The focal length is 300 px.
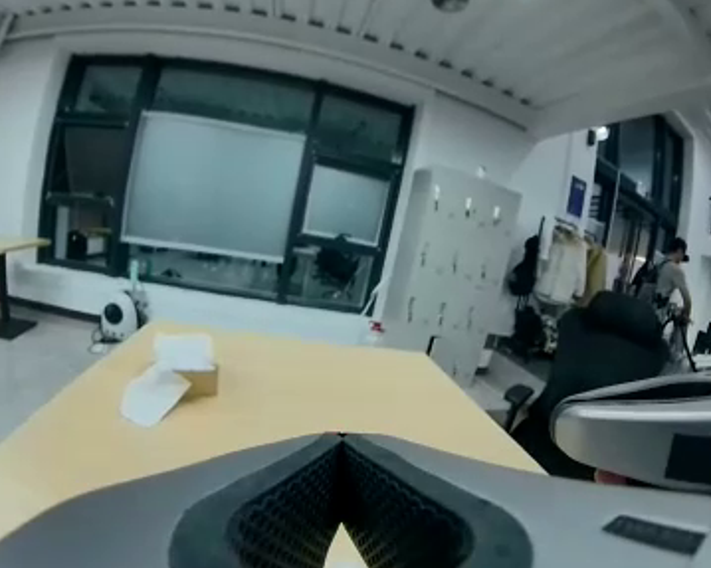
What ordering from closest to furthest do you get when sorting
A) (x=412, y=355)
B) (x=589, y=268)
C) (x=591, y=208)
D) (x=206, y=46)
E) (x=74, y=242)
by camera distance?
(x=412, y=355) < (x=206, y=46) < (x=74, y=242) < (x=589, y=268) < (x=591, y=208)

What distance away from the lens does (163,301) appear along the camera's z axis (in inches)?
90.99

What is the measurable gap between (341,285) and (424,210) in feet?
3.840

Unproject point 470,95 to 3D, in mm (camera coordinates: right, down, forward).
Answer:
(1071, -1724, 2423)

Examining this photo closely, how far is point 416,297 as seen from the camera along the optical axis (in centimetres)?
227.8

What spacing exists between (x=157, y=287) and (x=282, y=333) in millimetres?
1212

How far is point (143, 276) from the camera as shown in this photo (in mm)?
2513

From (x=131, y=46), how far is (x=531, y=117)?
3.873 metres

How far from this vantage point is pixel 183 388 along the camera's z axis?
49.5 cm

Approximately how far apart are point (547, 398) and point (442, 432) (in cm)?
92.9

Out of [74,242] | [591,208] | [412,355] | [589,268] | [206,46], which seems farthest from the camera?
[591,208]

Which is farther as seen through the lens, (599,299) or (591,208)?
(591,208)

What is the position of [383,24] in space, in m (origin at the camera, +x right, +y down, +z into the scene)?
(0.243, -2.012, 1.903)

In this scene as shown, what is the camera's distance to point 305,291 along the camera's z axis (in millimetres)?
2887

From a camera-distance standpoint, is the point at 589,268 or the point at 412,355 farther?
the point at 589,268

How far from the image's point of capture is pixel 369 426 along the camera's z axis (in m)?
0.592

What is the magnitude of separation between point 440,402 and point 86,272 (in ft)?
10.422

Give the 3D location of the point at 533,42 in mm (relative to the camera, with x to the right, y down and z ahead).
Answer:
(1319, -1751, 1669)

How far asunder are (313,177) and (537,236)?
2244mm

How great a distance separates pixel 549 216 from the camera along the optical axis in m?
2.810

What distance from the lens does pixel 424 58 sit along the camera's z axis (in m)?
2.254

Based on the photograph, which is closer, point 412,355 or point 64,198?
point 412,355

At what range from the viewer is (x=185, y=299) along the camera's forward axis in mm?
2384
